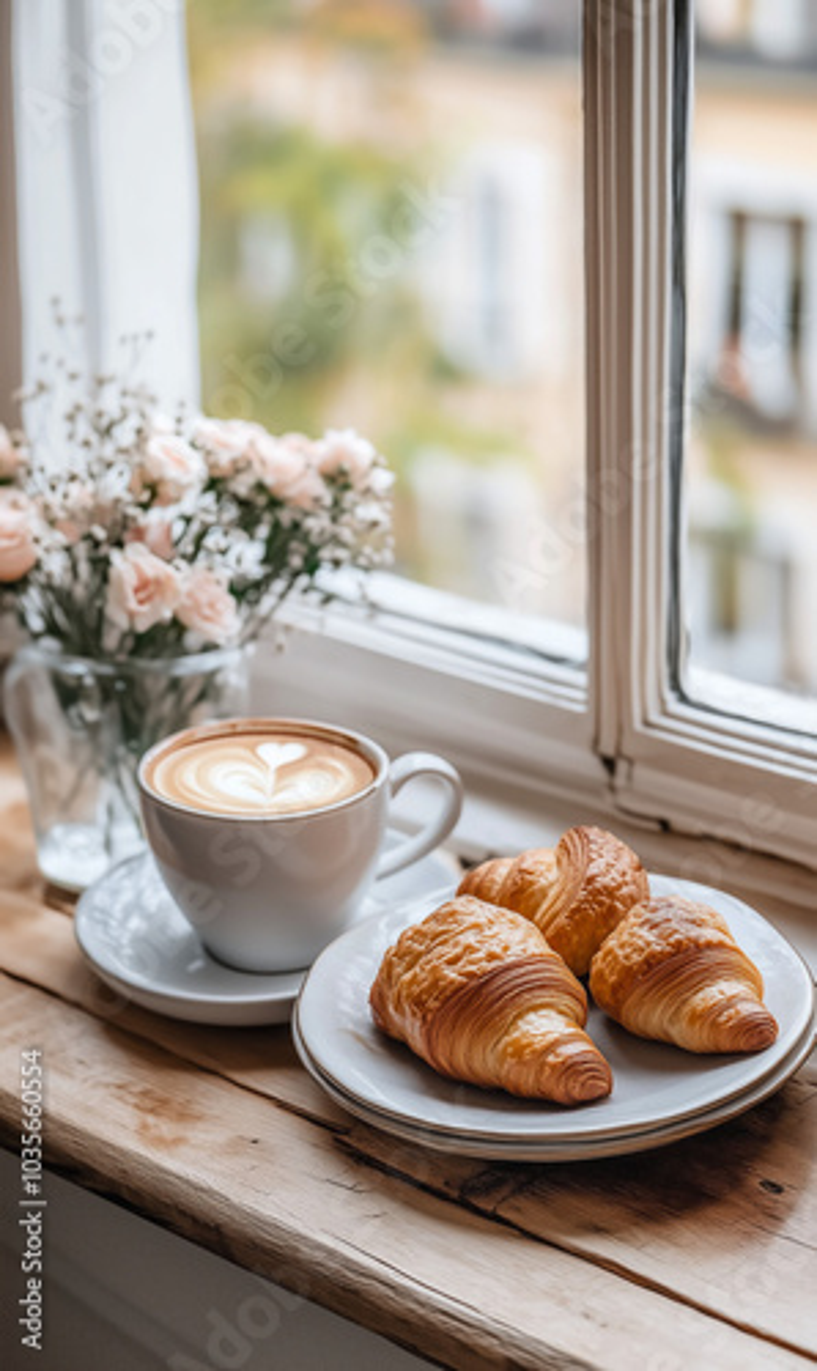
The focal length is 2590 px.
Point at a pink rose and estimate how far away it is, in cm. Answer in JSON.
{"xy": [141, 588], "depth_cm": 109.7}
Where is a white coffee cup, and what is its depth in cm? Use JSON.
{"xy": [283, 851], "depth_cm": 102.2}
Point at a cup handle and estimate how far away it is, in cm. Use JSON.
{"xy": [437, 823], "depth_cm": 109.3}
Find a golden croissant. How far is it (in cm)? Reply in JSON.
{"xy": [489, 1004], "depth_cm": 93.8}
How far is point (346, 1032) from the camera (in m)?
0.986
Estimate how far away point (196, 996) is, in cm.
103.9
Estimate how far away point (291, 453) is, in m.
1.144
